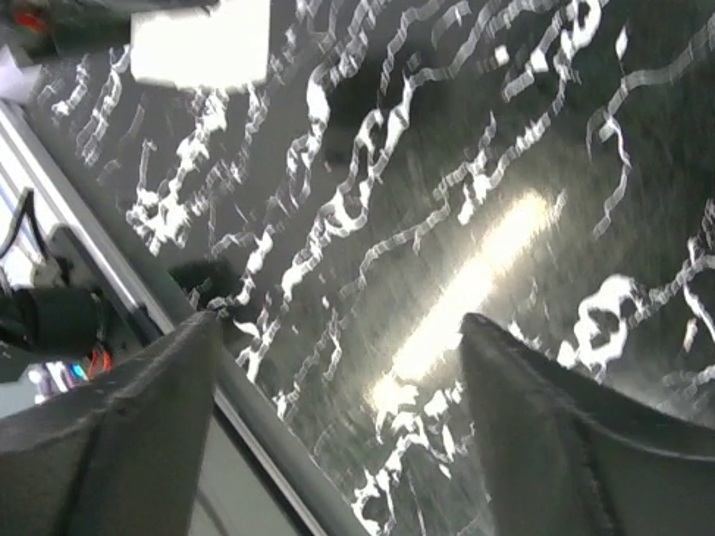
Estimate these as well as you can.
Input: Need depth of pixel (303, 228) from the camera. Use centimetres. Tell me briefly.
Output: Pixel (303, 228) is at a depth of 37.3 centimeters.
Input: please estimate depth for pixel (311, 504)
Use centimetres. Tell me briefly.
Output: Pixel (311, 504) lies at roughly 36.8 centimeters from the camera.
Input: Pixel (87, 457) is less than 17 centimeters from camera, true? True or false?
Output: true
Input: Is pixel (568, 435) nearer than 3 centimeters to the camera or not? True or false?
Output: false
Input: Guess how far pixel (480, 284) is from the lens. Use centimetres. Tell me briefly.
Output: Relative to the camera, pixel (480, 284) sits at a depth of 30.8 centimeters.
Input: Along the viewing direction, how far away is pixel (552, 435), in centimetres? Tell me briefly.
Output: Along the camera's viewing axis, pixel (552, 435) is 8.7 centimeters out.
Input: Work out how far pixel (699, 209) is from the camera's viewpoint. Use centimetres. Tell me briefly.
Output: Pixel (699, 209) is at a depth of 25.6 centimeters.
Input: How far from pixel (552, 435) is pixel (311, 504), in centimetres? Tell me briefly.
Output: The 3D distance between pixel (311, 504) and pixel (552, 435) comes to 31.3 centimeters.
